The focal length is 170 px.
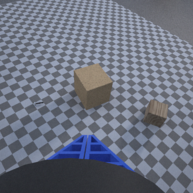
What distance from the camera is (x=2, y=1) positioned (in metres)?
2.249

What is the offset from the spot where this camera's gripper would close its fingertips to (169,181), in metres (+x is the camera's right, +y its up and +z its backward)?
(0.161, -0.142, -0.212)

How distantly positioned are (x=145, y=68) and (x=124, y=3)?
7.798 feet

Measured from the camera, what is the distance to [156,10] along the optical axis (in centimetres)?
245.5

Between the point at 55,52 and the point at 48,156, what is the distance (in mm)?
365

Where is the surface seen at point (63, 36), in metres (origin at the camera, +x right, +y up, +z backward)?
(-0.129, 0.234, -0.647)

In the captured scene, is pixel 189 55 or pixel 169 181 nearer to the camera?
pixel 169 181

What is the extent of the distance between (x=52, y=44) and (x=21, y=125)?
33.4 centimetres

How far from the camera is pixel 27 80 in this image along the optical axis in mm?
490

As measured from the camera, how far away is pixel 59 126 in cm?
40.5

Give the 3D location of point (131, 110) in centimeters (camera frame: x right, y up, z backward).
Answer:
(9.5, -3.7, -45.1)

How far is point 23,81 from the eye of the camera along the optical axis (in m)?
0.487

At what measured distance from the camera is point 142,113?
446mm

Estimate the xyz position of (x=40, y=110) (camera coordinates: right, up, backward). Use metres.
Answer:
(-0.145, -0.036, -0.430)

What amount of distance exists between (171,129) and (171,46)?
1.272ft

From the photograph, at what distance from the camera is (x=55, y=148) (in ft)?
1.216

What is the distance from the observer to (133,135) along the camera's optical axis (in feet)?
1.325

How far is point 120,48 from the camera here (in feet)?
2.053

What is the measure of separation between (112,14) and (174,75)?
0.445 m

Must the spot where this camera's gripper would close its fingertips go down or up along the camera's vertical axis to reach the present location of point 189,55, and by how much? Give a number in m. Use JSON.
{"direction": "up", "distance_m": 0.195}
